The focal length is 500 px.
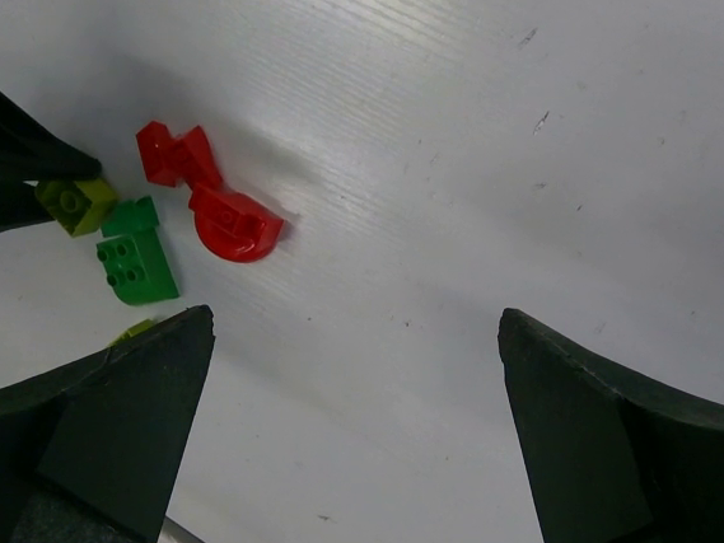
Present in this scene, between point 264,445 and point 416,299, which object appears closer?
point 416,299

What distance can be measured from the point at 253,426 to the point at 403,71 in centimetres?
23.9

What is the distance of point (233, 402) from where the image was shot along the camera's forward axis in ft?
1.09

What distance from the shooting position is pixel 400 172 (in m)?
0.25

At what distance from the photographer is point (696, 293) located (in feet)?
0.72

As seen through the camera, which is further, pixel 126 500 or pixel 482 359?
pixel 482 359

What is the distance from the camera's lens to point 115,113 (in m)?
0.30

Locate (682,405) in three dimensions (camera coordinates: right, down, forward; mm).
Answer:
(50, 21, 77)

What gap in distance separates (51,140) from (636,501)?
1.074 feet

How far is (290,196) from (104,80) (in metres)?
0.14

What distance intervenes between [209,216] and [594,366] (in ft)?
0.74

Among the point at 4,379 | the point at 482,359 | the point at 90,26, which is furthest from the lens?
the point at 4,379

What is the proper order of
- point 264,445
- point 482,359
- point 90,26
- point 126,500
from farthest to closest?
point 264,445
point 90,26
point 482,359
point 126,500

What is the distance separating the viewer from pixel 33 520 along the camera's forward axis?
0.246ft

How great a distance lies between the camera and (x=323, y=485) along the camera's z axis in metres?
0.33

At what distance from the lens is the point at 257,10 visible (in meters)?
0.25

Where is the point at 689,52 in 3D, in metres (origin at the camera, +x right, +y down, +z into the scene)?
(0.132, -0.088, 0.194)

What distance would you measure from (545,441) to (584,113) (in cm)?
15.9

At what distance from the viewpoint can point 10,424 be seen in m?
0.07

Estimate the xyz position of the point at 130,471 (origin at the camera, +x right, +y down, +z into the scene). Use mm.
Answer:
(-47, 40, 103)

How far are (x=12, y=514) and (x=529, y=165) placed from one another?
0.22m

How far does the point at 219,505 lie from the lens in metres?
0.37

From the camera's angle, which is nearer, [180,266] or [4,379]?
[180,266]
